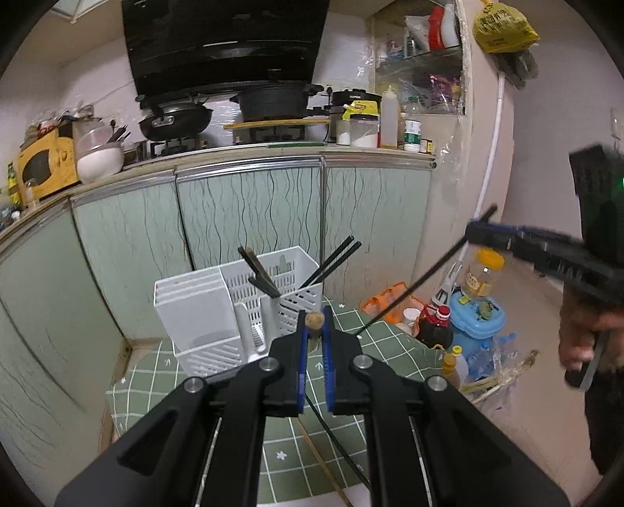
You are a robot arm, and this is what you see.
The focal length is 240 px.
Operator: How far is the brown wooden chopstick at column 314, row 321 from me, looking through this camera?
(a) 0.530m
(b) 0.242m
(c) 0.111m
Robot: (c)
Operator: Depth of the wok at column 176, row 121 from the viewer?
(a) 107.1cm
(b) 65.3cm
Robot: (b)
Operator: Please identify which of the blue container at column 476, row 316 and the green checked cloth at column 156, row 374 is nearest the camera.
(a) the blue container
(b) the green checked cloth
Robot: (b)
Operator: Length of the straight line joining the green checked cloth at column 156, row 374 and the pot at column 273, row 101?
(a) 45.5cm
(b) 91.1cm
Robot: (b)
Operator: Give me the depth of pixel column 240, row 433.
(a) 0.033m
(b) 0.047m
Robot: (b)
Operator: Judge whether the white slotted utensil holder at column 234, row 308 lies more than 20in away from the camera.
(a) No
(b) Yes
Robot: (a)
